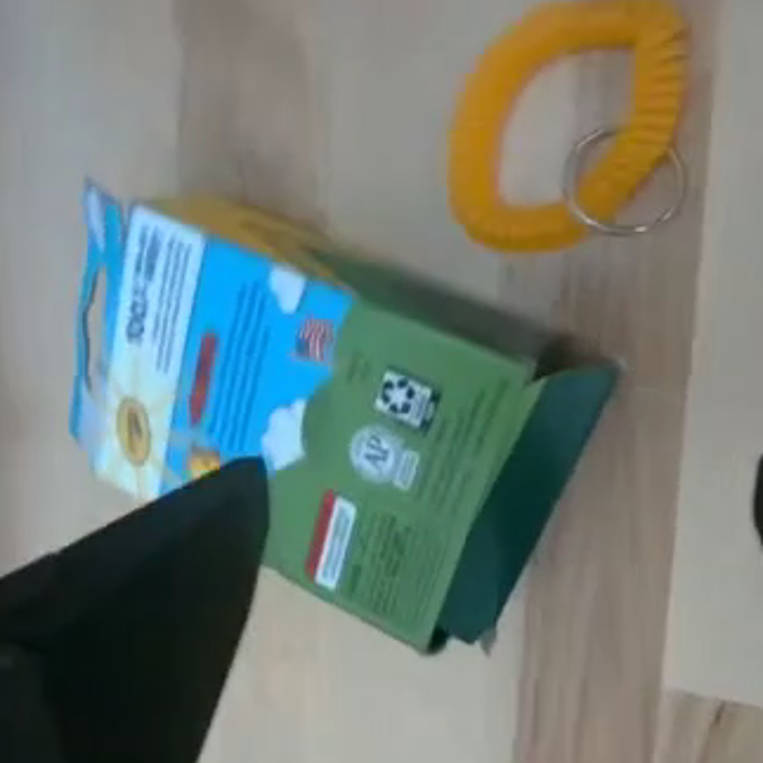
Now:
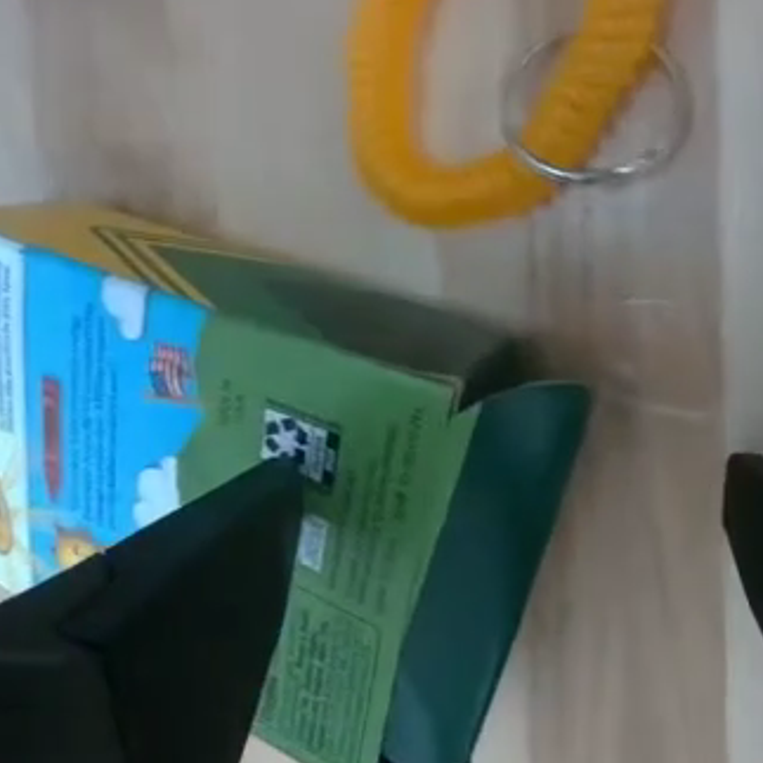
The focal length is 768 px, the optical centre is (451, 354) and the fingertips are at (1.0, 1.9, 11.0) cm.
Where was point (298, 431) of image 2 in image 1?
[409, 389]
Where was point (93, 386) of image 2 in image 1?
[246, 343]
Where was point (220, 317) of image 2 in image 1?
[363, 304]
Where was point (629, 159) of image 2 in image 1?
[644, 222]
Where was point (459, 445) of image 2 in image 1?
[527, 405]
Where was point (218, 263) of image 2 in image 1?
[353, 263]
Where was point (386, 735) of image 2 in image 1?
[442, 610]
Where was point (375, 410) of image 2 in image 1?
[471, 378]
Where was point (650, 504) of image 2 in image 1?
[632, 452]
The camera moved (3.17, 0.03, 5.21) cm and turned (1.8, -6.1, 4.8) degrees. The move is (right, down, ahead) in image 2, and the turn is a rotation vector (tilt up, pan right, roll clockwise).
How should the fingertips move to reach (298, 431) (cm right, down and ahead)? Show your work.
Same point in image 1: (409, 389)
Lens distortion: small
Corrected for the turn = (409, 389) rotated by (-1.8, 6.1, -4.8) degrees = (495, 413)
Shift in x = 495 - 298 = 197 px
Pixels from centre = 495 - 451 = 44 px
Depth = (focal length × move right - pixels from centre × move ahead) / shift = (768 × 3.17 - 44 × 5.21) / 197 = (2434.56 - 229.24) / 197 = 2205.32 / 197 = 11.2 cm
Right of the camera = (x - centre x) × depth / focal length = (298 - 451) × 11.2 / 768 = -2.2 cm
Down from the camera = (y - centre y) × depth / focal length = (431 - 354) × 11.2 / 768 = 1.1 cm
Offset = (right, down, depth) - fingertips = (-2.2, 1.1, 11.2) - (1.0, 1.9, 11.0) = (-3.2, -0.8, 0.2) cm
Between the fingers? maybe
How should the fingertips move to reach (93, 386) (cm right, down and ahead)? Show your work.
Same point in image 1: (246, 343)
Lens distortion: small
Corrected for the turn = (246, 343) rotated by (-1.8, 6.1, -4.8) degrees = (332, 381)
Shift in x = 332 - 93 = 239 px
Pixels from centre = 332 - 451 = -119 px
Depth = (focal length × move right - pixels from centre × move ahead) / shift = (768 × 3.17 - (-119) × 5.21) / 239 = (2434.56 - (-619.99)) / 239 = 3054.55 / 239 = 12.8 cm
Right of the camera = (x - centre x) × depth / focal length = (93 - 451) × 12.8 / 768 = -6.0 cm
Down from the camera = (y - centre y) × depth / focal length = (386 - 354) × 12.8 / 768 = 0.5 cm
Offset = (right, down, depth) - fingertips = (-6.0, 0.5, 12.8) - (1.0, 1.9, 11.0) = (-7.0, -1.4, 1.8) cm
Between the fingers? no
